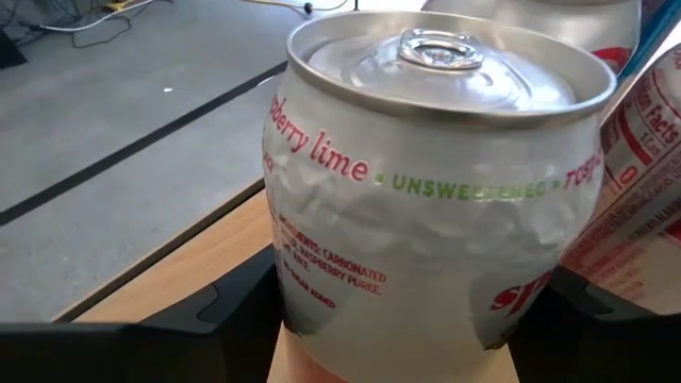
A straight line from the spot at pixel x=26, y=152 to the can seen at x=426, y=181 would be 197.1 cm long.
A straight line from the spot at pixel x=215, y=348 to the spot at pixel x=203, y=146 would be 152.8 cm long.
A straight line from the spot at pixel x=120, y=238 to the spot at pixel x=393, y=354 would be 134.5 cm long.
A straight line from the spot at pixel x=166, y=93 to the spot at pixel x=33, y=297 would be 106.9 cm long.
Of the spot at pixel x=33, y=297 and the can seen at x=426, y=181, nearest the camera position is the can seen at x=426, y=181.
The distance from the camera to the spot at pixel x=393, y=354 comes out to 7.3 cm.
